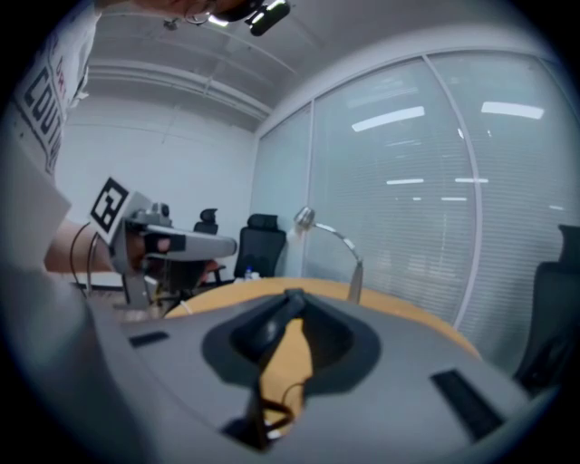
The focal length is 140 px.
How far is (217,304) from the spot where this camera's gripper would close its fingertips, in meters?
0.485

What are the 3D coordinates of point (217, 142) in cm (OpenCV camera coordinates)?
(-113.5, -130.3, 172.2)

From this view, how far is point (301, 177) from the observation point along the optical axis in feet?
3.947

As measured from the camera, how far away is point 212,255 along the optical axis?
143 mm

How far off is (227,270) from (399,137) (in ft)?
7.876

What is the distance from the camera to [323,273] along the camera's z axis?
0.969 meters

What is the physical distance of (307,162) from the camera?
44.74 inches

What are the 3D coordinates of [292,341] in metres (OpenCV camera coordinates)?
(-0.001, 0.317, 0.317)

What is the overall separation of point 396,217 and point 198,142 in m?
2.432

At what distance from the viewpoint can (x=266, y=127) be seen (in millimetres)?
1789

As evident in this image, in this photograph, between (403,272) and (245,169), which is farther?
(245,169)

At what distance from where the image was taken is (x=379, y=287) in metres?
0.671

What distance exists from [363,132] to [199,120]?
88.75 inches

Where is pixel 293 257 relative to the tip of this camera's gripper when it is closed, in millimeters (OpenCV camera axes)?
(14, 221, 1127)

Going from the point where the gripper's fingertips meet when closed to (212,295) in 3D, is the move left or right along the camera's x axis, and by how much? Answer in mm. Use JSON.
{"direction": "left", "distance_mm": 323}

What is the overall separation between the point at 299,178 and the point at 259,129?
156.2 centimetres

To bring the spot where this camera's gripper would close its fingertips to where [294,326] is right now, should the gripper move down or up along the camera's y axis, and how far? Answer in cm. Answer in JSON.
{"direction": "down", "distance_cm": 26.5}

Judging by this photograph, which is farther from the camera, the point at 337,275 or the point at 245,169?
the point at 245,169

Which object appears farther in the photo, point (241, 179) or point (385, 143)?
point (241, 179)

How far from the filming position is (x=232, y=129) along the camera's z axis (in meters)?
1.839

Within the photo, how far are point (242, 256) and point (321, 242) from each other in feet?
2.697

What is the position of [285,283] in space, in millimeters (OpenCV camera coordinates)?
(-42, 311, 734)

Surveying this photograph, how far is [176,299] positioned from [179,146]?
1.999m

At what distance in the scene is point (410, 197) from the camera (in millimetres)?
577

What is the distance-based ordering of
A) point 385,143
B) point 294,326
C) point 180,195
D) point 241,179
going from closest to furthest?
point 294,326
point 385,143
point 180,195
point 241,179

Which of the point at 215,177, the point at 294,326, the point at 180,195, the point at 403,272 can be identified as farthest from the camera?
the point at 215,177

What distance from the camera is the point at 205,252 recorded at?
13.7 centimetres
